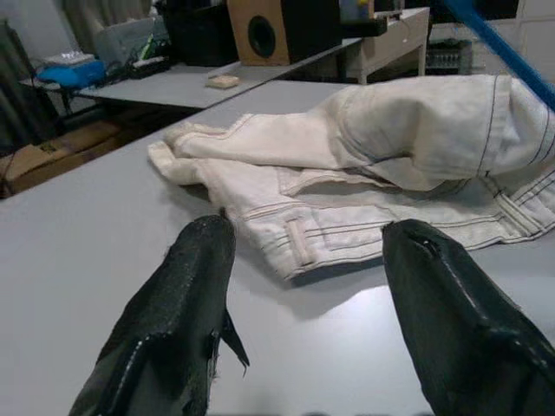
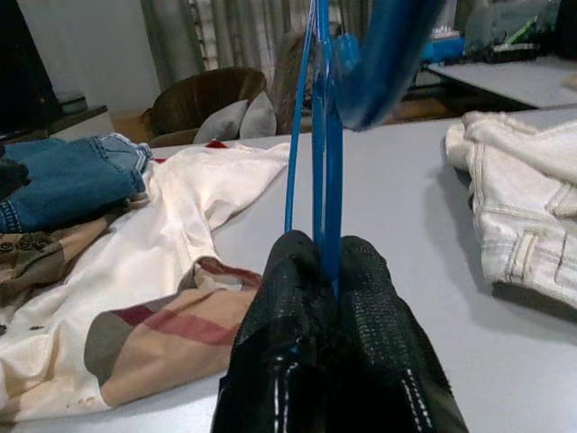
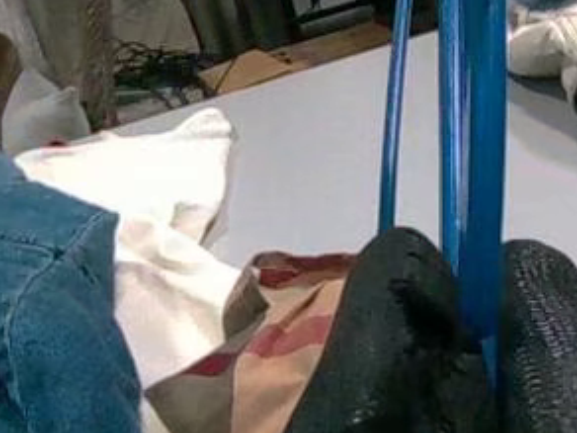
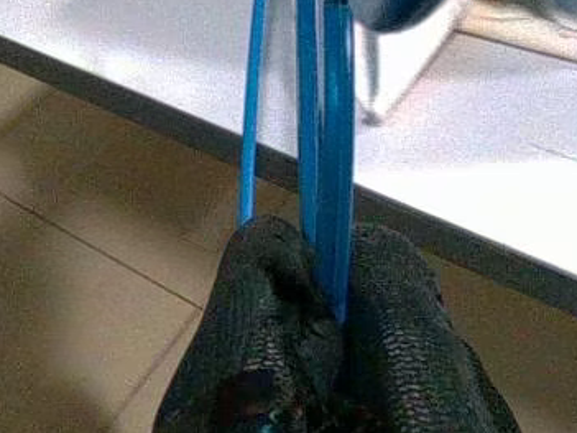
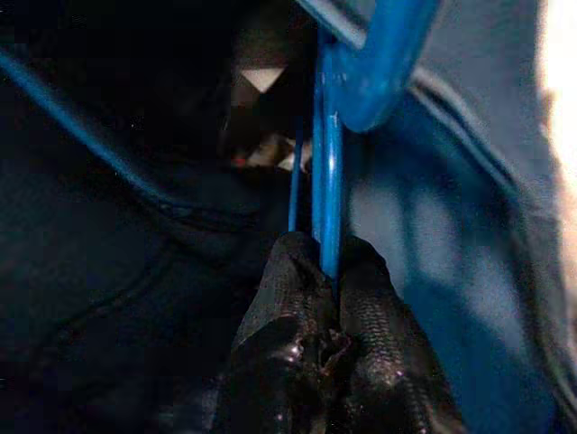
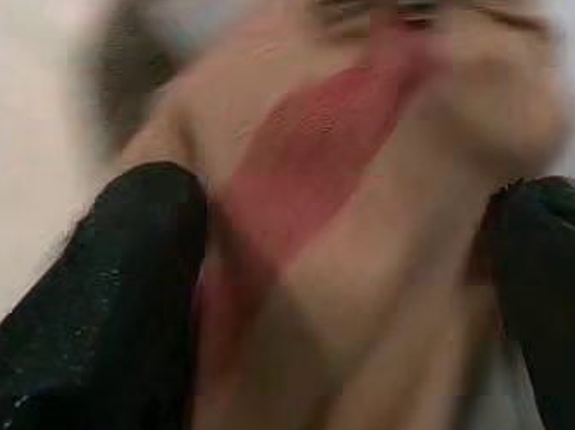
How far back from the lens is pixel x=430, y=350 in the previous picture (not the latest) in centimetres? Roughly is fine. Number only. 6
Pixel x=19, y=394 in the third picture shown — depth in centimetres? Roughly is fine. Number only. 25
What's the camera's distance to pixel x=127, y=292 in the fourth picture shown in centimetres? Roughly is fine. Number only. 97
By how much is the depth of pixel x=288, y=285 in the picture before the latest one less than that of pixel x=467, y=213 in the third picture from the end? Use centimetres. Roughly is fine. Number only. 11
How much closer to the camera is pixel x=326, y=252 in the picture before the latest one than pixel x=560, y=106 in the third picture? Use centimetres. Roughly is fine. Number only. 49
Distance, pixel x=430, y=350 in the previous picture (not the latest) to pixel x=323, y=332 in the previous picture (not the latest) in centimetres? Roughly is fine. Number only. 2
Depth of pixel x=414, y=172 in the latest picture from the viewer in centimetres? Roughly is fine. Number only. 9
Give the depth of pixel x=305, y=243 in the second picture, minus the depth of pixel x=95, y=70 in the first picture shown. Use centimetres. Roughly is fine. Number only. -115
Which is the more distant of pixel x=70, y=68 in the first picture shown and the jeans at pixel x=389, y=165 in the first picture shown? pixel x=70, y=68 in the first picture shown
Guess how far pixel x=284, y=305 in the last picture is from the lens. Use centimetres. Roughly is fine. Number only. 9
